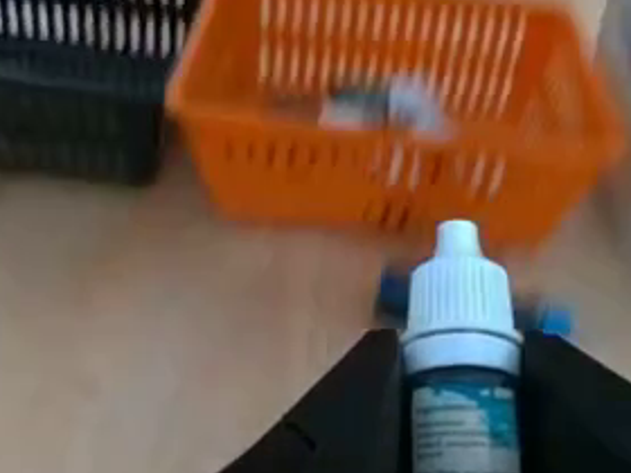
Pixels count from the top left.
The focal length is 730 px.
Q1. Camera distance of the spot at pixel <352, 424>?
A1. About 7 centimetres.

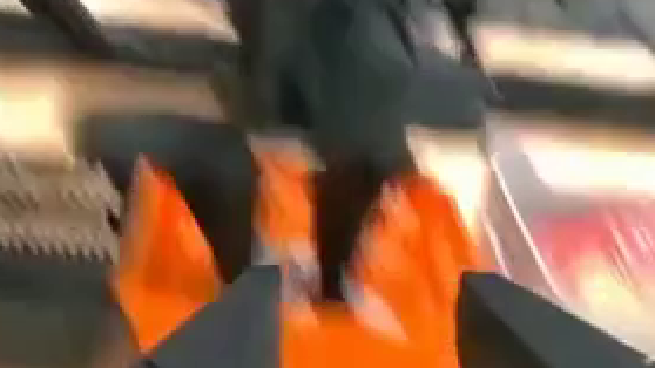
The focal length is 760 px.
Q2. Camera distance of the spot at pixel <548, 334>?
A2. About 8 centimetres.

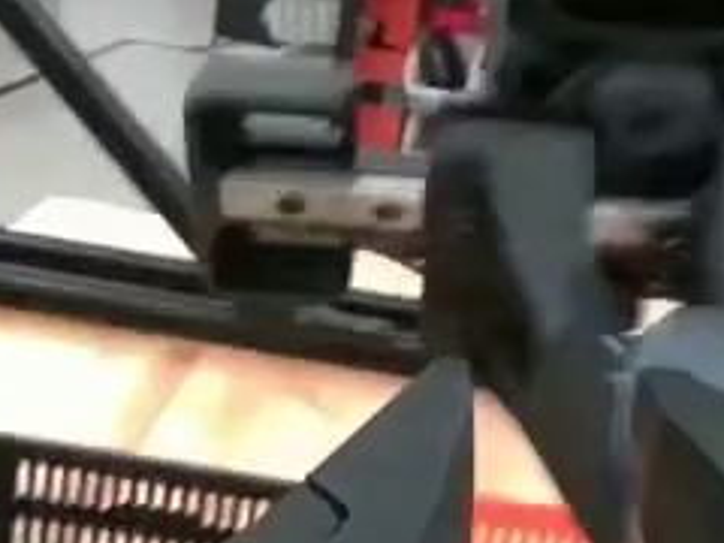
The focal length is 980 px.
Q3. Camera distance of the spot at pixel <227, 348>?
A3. About 59 centimetres.

